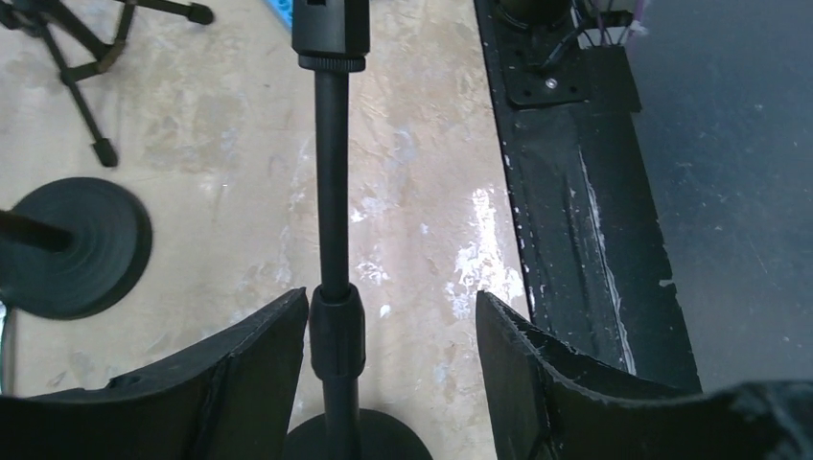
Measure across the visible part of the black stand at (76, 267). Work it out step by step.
Real size ≈ 10.7 cm
Opposite edges: (76, 178), (76, 317)
Size in the image = 317 - 178 = 139 px
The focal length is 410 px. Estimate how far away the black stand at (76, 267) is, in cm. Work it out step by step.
Distance = focal length · real size / size in the image = 410 · 10.7 / 139 = 31.6 cm
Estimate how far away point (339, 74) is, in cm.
13.2
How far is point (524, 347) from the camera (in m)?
0.094
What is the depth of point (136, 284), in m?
0.310
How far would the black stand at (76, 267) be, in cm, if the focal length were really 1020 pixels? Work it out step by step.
Distance = focal length · real size / size in the image = 1020 · 10.7 / 139 = 78.5 cm
